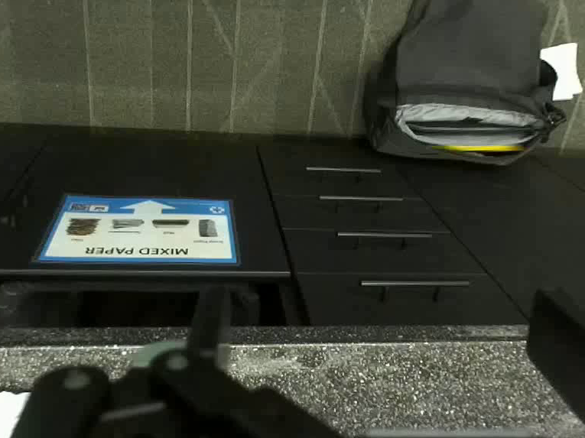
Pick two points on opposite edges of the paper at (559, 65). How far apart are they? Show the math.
True span: about 13.7 cm
Edge pixels: (557, 45), (564, 99)
Span in pixels = sqrt((564 - 557)^2 + (99 - 45)^2) = 54 px
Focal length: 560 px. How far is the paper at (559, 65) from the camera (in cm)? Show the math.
Depth = focal length * true span / span in pixels = 560 * 13.7 / 54 = 142.1 cm
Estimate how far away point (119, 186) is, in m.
1.030
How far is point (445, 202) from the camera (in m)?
1.092
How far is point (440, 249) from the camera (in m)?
0.907
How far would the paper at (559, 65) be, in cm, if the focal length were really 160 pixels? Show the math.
Depth = focal length * true span / span in pixels = 160 * 13.7 / 54 = 40.6 cm
